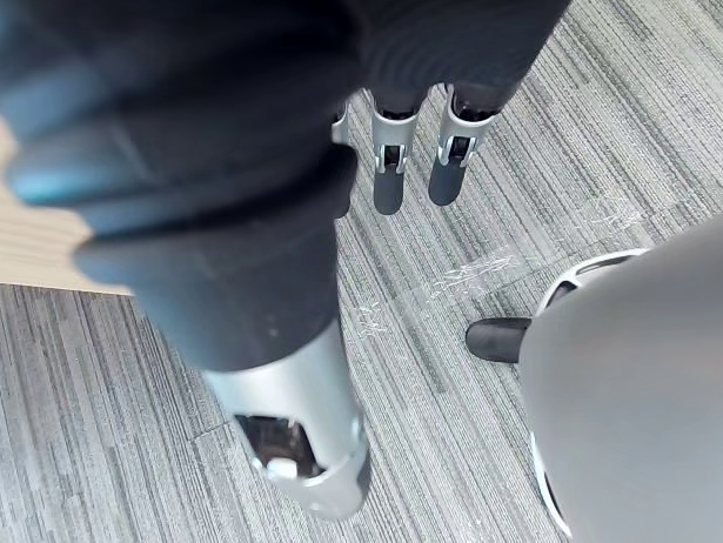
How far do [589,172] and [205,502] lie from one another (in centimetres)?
88.5

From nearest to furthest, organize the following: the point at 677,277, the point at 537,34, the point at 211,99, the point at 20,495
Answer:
the point at 211,99 → the point at 537,34 → the point at 677,277 → the point at 20,495

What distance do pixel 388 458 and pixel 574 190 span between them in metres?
0.515

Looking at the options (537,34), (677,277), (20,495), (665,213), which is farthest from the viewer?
(20,495)

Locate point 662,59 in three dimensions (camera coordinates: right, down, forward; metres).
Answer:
(0.449, -0.317, 0.559)

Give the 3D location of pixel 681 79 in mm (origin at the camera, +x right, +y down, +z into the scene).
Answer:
(468, -282, 548)

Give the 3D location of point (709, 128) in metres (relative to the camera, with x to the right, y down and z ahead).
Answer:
(0.492, -0.202, 0.527)

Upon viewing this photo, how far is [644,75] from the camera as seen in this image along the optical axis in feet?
1.847

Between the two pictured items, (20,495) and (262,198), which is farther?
(20,495)

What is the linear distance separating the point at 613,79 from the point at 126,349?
1.049m

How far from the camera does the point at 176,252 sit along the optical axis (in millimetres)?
44

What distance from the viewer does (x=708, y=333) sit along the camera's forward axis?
12.2cm

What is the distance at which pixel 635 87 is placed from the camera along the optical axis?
56.3 centimetres

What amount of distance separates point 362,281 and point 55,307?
80.5 centimetres

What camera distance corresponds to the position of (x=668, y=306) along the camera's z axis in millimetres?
133

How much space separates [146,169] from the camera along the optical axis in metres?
0.040

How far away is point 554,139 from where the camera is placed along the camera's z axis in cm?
58.4

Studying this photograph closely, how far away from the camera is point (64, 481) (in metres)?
0.768

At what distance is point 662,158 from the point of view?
539mm

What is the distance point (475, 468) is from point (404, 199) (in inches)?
17.79

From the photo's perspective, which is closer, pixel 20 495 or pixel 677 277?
pixel 677 277

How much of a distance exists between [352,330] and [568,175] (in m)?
0.424

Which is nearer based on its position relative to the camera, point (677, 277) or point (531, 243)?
point (677, 277)
